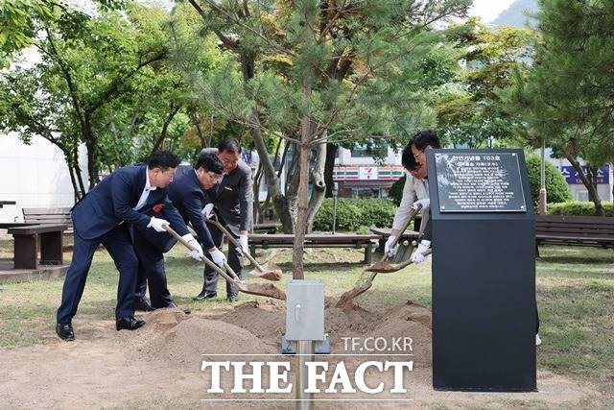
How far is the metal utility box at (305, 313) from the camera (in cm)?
366.8
